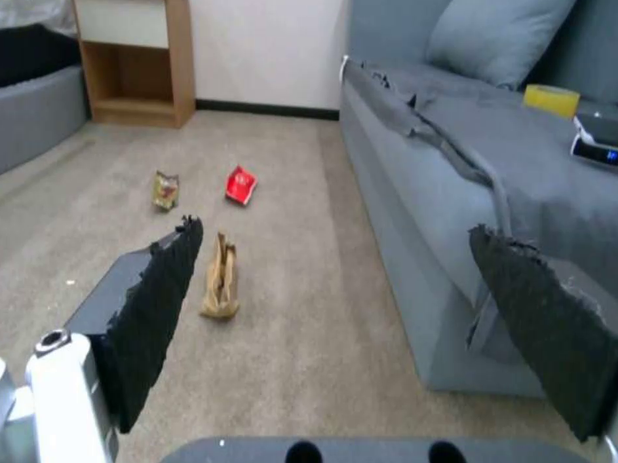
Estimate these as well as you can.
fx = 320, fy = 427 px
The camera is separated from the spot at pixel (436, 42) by 142.1 centimeters.
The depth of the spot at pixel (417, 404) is 56.0 centimeters.
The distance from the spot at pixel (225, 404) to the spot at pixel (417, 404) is 33.2 centimeters.
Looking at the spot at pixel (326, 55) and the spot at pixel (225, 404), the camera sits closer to the spot at pixel (225, 404).
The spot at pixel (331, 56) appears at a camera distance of 174.6 centimeters.
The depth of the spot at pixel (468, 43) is 116.9 centimeters.
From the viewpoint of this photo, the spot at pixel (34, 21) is 113.0 centimeters away.
